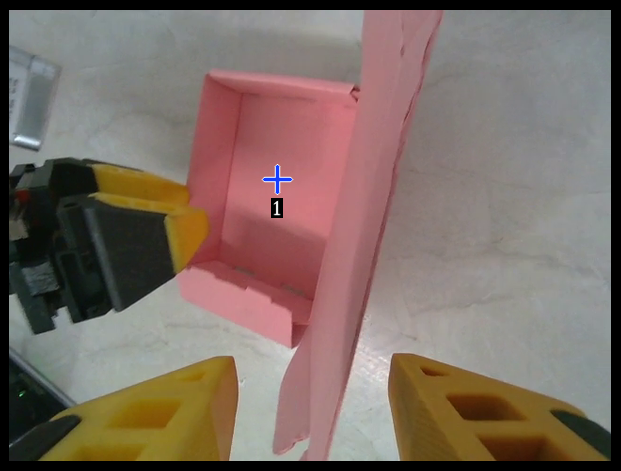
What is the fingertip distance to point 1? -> About 208 mm.
